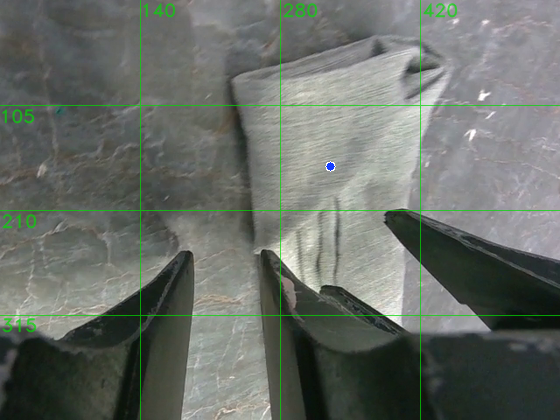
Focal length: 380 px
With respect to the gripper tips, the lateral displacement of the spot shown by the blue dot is 38 millimeters right.
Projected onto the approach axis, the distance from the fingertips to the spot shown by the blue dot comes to 18 millimeters.
